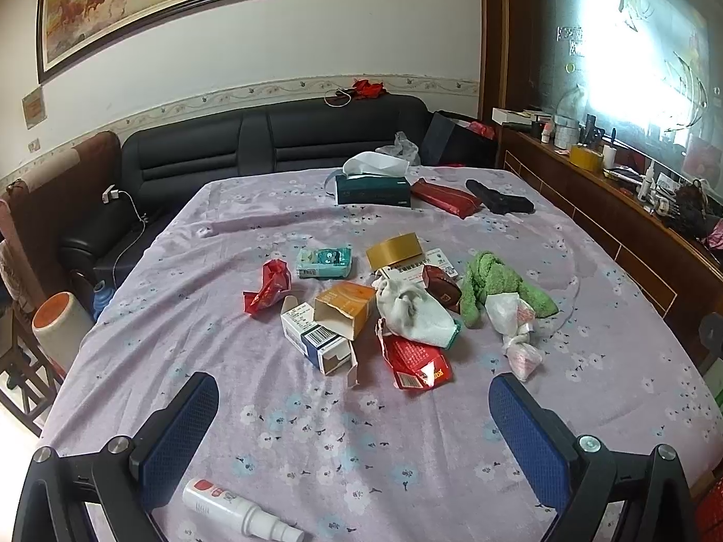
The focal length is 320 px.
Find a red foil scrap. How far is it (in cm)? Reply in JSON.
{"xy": [270, 287], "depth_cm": 38.2}
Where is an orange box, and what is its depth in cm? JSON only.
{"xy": [346, 307], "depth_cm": 32.2}
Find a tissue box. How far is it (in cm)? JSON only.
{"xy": [371, 187], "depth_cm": 59.2}
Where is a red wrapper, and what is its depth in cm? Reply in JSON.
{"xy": [417, 366], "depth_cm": 31.7}
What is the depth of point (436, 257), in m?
0.443
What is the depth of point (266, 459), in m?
0.242
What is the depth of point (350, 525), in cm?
19.5
